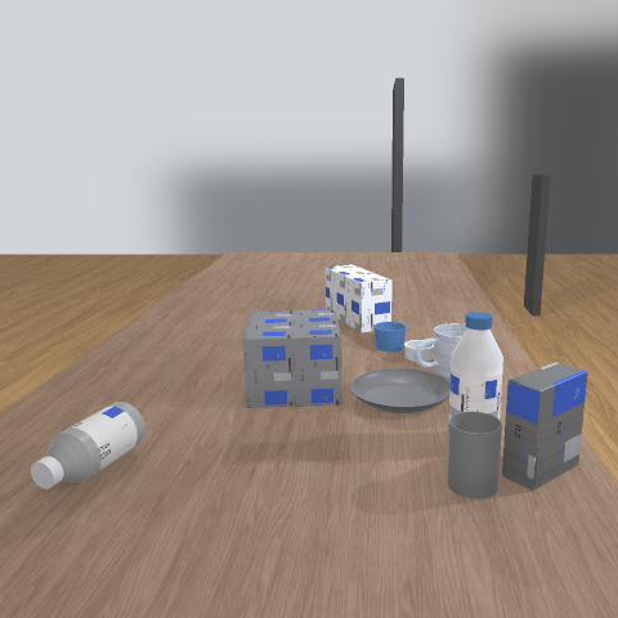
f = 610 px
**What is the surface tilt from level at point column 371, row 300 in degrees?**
90°.

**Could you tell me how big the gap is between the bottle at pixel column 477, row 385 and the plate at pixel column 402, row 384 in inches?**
2.1 inches.

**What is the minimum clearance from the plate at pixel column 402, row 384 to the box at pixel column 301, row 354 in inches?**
0.6 inches.

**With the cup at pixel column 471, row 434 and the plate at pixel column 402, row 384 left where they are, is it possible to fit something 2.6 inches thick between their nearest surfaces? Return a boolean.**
True

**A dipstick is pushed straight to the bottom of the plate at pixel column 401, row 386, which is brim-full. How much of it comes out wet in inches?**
0.7 inches.

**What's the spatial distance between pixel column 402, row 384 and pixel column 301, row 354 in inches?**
6.9 inches.

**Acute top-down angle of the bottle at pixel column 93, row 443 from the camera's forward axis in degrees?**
24°.

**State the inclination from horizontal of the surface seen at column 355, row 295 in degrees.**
90°.

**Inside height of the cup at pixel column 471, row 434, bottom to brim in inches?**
2.7 inches.

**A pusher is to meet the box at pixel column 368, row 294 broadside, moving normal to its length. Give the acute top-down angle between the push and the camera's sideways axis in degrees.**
21°.

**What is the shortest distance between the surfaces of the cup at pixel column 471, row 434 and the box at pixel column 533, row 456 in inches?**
0.5 inches.

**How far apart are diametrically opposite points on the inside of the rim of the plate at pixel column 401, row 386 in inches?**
5.5 inches.

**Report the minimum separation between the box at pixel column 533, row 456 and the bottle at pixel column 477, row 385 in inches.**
1.6 inches.

